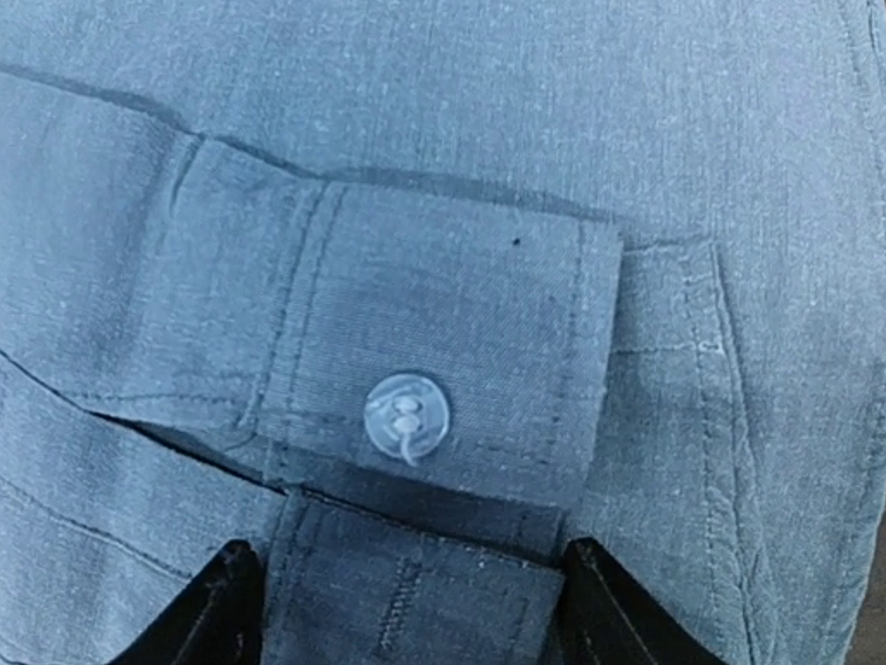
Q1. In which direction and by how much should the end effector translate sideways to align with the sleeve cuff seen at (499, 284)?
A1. Right by 14 millimeters

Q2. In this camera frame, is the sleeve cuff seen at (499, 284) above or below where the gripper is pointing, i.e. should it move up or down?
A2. Up

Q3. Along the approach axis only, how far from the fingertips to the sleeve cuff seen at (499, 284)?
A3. 20 millimeters

